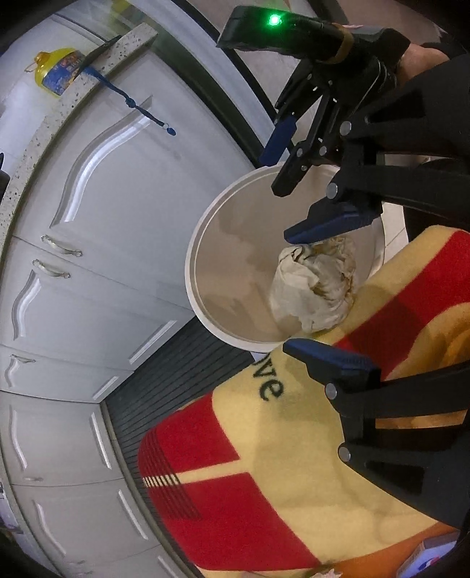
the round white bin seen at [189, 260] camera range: 32 cm
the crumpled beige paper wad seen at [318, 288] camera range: 12 cm
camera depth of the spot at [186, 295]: 70 cm
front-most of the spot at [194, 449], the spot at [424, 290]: the spot at [424, 290]
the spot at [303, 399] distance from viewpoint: 13 cm
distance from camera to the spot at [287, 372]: 14 cm
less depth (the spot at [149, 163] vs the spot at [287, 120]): the spot at [287, 120]
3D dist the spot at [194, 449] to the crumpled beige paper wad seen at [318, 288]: 16 cm
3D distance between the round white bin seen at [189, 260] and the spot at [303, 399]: 25 cm
